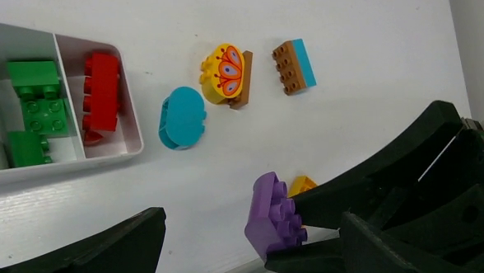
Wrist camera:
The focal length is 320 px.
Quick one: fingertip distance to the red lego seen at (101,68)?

about 7.9 inches

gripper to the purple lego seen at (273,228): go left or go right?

right

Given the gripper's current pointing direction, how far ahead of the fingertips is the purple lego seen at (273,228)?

about 0.4 inches

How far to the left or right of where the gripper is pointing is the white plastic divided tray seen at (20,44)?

6.6 inches left

